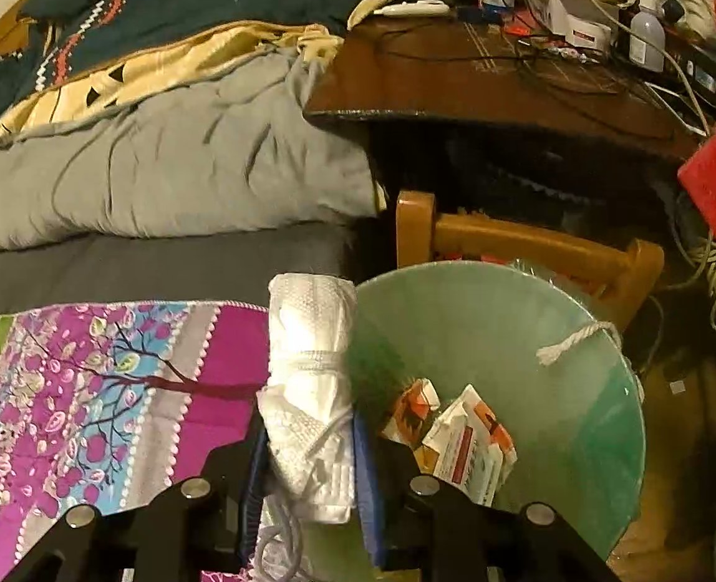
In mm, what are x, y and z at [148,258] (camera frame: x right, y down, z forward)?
(-243, -42, 398)

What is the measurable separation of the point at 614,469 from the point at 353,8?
2.675 ft

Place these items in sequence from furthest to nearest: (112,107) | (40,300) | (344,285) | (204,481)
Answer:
1. (112,107)
2. (40,300)
3. (344,285)
4. (204,481)

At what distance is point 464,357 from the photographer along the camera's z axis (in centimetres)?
32.3

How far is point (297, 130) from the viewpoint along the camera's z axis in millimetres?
357

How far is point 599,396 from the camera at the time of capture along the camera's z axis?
8.86 inches

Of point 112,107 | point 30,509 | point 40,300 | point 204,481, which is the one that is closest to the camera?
point 204,481

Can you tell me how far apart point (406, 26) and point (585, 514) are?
71.4cm

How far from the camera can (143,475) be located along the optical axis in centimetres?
23.5

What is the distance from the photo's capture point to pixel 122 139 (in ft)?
1.324

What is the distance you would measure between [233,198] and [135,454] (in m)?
0.266

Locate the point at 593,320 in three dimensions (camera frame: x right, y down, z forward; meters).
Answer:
(0.164, 0.017, 0.228)

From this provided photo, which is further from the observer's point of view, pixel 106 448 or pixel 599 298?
pixel 599 298

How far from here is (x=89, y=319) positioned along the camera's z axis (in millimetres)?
350

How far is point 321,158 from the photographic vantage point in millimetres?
367

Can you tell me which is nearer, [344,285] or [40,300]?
[344,285]

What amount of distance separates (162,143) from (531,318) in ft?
1.391

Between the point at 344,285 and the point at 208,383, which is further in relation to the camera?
the point at 208,383

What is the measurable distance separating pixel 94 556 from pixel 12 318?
556 millimetres

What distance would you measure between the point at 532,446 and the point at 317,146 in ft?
1.138

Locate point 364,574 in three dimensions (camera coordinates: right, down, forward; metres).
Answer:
(0.009, 0.162, 0.177)

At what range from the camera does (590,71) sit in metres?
0.419

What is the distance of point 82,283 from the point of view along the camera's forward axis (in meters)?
0.393
